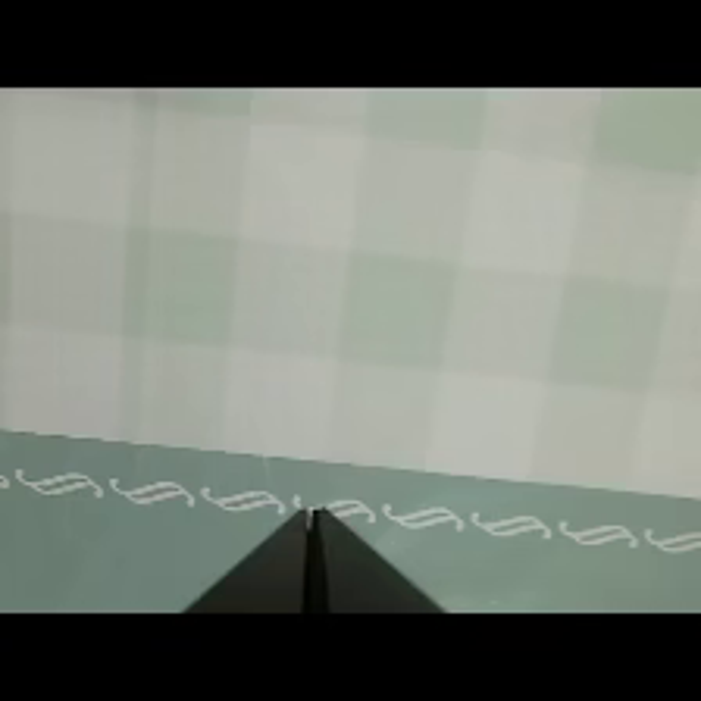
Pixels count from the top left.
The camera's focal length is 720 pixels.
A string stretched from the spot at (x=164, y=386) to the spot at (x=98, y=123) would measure 10 centimeters.
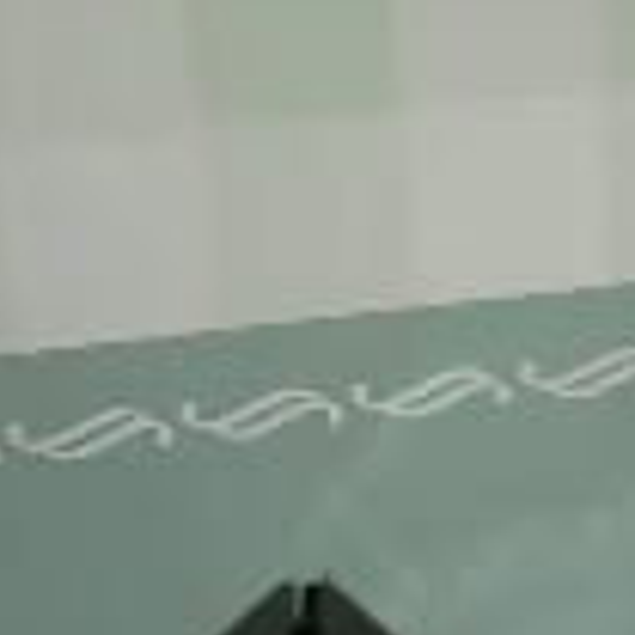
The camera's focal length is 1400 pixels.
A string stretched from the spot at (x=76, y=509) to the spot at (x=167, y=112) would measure 9 centimeters.
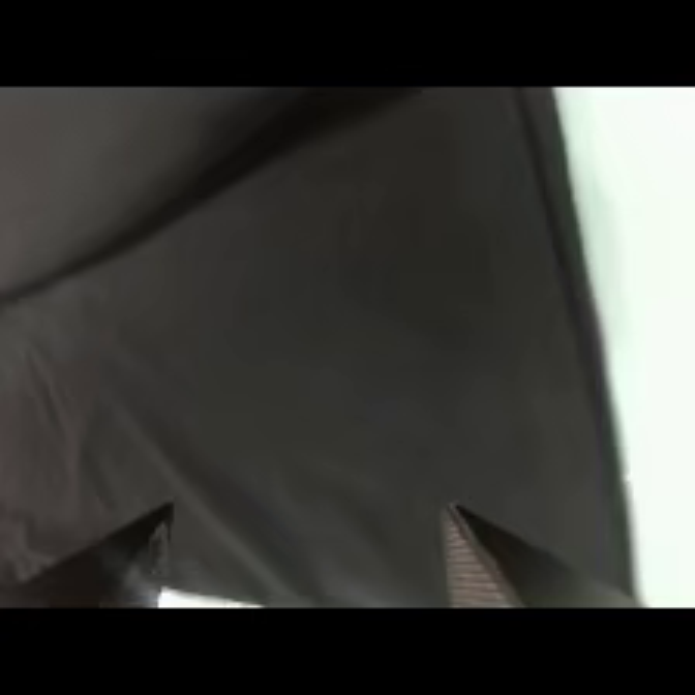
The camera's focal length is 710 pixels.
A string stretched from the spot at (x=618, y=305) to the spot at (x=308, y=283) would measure 11 centimeters.
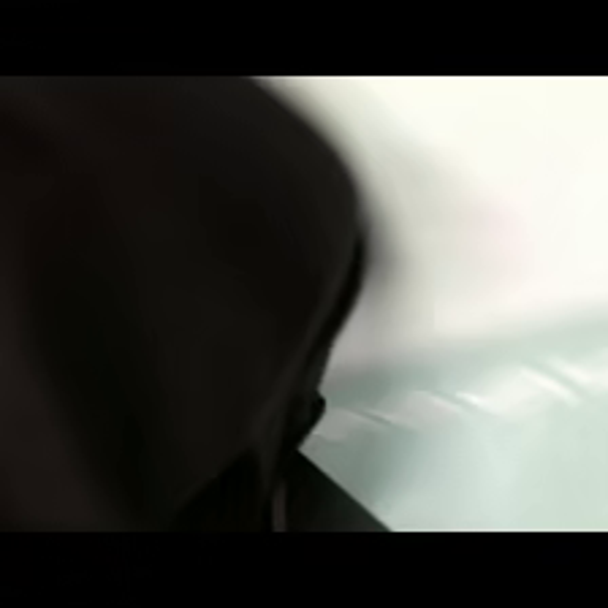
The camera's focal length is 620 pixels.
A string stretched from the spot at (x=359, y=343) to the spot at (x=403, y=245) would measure 4 centimeters.
